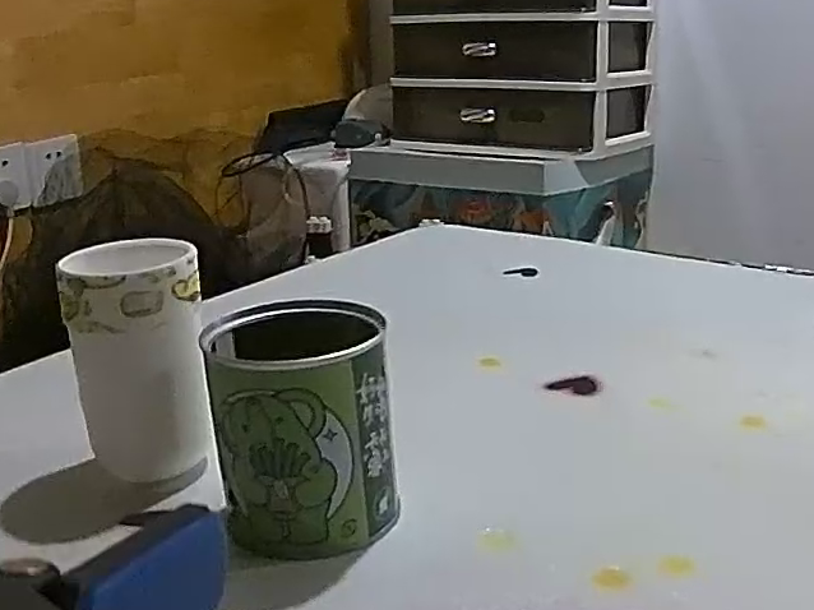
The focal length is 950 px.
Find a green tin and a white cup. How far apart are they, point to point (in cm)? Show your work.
Green tin: pixel (295, 373), depth ≈ 32.7 cm
White cup: pixel (132, 297), depth ≈ 36.6 cm
Difference in the image plane ≈ 8.5 cm
Depth difference = 36.6 − 32.7 = 3.9 cm
Distance = √(difference in the image plane² + depth difference²) = √(8.5² + 3.9²) = 9.4 cm
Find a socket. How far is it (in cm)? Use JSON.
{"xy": [54, 160], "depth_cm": 111.5}
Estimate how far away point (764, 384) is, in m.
0.509
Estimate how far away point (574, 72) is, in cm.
120.1
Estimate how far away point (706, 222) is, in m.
1.381
